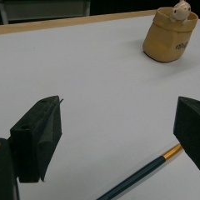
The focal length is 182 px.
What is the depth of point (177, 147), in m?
0.195
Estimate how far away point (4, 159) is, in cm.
5.9
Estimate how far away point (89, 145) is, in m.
0.192
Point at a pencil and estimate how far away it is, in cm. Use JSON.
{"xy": [141, 175], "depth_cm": 16.9}
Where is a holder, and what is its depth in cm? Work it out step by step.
Location: (170, 35)
Edge pixels: (152, 23), (189, 38)
Size in pixels = sqrt((189 - 152)^2 + (38 - 23)^2) = 40 px
Physical size ≈ 7.1 cm
Depth = focal length * physical size / size in pixels = 182 * 7.1 / 40 = 32.3 cm
